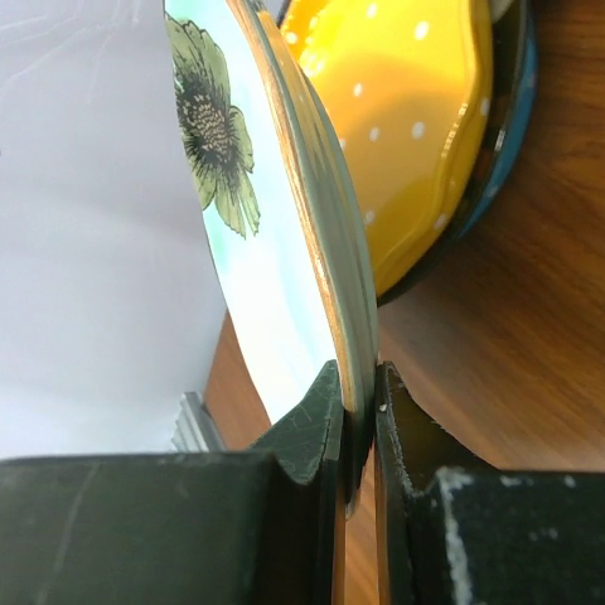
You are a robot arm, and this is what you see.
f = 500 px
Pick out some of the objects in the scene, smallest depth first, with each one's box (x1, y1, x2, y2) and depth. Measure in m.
1. blue plate: [459, 18, 537, 237]; 0.217 m
2. yellow polka dot plate: [281, 0, 493, 295]; 0.221 m

